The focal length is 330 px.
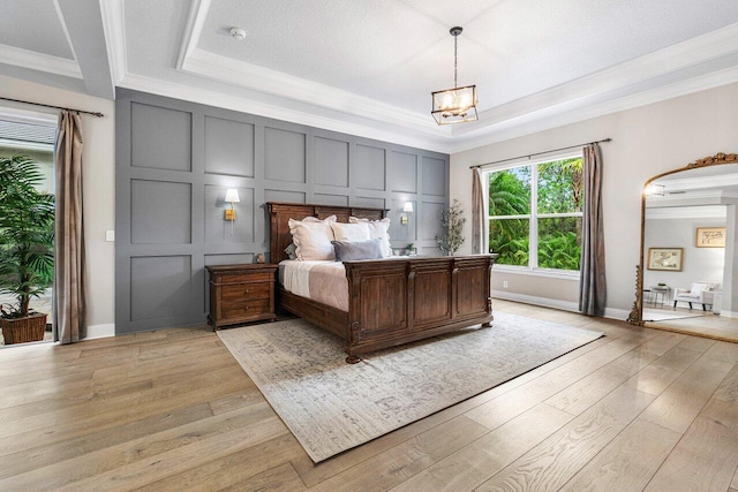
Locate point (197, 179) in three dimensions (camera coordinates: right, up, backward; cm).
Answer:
(-216, 84, -420)

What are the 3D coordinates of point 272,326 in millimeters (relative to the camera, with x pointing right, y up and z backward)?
(-1176, -986, -4066)

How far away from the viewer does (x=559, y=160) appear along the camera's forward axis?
17.4 feet

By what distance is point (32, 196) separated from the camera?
3676mm

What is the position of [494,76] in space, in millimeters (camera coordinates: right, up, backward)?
(1587, 2150, -4223)

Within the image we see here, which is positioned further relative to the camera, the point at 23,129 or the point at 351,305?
the point at 23,129

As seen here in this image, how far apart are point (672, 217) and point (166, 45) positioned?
19.5ft

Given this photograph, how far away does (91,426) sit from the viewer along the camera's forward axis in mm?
1949

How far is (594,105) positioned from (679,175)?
1.40 meters

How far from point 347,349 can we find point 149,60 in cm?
360

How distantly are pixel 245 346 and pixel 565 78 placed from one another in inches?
196

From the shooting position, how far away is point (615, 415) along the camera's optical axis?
2084 mm

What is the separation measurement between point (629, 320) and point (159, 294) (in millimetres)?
5891

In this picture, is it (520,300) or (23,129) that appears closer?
(23,129)

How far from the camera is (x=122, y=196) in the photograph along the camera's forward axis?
12.4ft

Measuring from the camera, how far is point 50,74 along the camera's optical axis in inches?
132

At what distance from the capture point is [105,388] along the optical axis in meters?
2.43

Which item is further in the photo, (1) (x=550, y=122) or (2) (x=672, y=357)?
(1) (x=550, y=122)

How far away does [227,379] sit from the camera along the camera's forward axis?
8.54ft

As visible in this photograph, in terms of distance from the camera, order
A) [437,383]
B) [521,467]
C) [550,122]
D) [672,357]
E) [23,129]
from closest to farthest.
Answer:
[521,467]
[437,383]
[672,357]
[23,129]
[550,122]

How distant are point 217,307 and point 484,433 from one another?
10.4 ft

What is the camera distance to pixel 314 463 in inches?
64.8

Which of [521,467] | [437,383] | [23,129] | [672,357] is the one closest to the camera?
[521,467]
